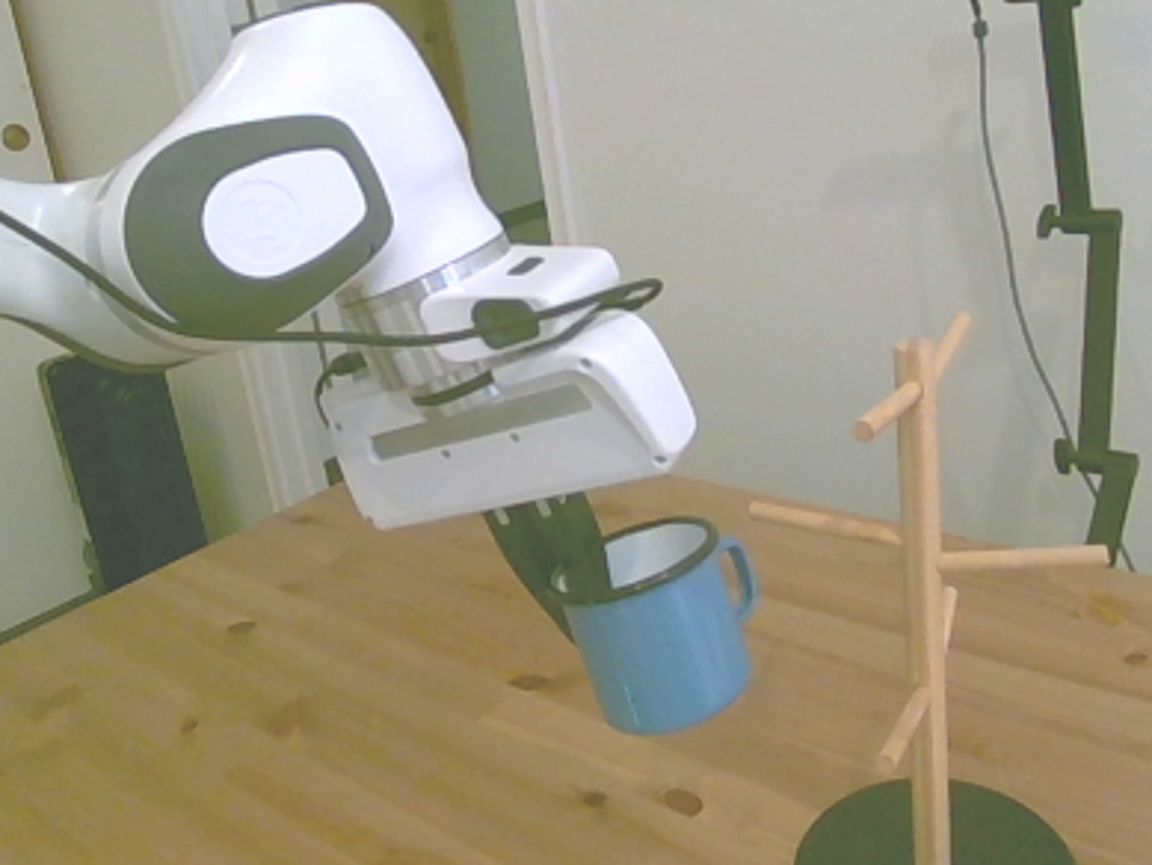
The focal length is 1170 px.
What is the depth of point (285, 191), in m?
0.47
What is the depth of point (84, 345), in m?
0.55
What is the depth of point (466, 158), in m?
0.56
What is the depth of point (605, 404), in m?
0.53
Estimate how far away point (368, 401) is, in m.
0.59
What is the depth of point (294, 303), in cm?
47.7
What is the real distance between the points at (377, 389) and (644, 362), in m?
0.15
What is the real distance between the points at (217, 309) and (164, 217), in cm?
4.1
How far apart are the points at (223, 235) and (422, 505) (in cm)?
20.4
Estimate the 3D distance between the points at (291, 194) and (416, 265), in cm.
7.3
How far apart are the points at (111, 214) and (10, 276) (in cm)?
9.1
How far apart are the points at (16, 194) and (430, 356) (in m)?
0.20
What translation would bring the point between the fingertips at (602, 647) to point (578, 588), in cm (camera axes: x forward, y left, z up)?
-2.2, 1.1, 3.6
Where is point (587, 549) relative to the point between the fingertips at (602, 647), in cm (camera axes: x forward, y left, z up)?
-2.1, 0.7, 5.6
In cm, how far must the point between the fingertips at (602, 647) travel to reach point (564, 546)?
6.7
